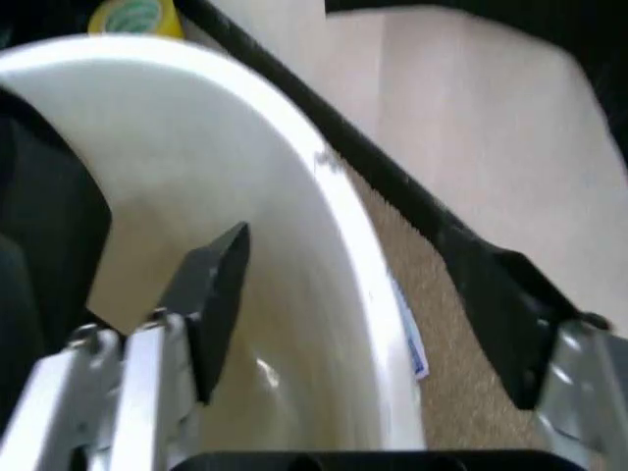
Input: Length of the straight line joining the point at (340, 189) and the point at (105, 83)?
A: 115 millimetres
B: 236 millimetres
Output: A: 115 millimetres
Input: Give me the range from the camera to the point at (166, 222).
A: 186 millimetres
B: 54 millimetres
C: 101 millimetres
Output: A: 186 millimetres
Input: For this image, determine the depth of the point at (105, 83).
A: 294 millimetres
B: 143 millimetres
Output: B: 143 millimetres
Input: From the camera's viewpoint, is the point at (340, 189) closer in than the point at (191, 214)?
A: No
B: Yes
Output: B: Yes
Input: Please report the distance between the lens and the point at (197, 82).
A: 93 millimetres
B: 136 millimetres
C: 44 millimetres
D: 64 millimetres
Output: B: 136 millimetres
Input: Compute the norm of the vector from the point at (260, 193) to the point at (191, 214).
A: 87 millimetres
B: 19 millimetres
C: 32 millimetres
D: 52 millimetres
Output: D: 52 millimetres
